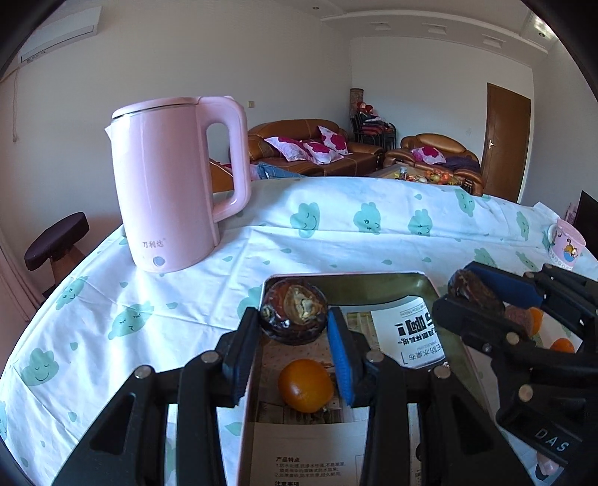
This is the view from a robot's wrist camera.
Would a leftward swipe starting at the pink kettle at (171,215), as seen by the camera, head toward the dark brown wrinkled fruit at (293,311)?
No

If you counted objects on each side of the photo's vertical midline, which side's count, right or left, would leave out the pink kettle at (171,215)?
Right

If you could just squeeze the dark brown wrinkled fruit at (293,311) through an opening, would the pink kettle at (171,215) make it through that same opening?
No

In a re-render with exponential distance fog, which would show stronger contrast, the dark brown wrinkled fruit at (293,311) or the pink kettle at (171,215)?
The dark brown wrinkled fruit

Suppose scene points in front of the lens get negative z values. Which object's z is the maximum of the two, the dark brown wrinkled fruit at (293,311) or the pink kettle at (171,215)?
The dark brown wrinkled fruit

